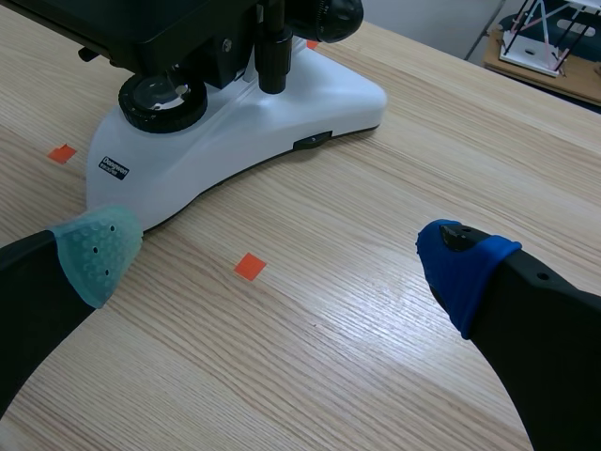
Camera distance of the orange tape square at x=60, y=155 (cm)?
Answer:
approx. 34.4 cm
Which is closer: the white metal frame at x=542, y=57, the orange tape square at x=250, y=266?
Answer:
the orange tape square
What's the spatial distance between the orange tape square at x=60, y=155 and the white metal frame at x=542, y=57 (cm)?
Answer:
approx. 116.9 cm
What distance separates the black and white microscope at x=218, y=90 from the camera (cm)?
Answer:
approx. 30.6 cm
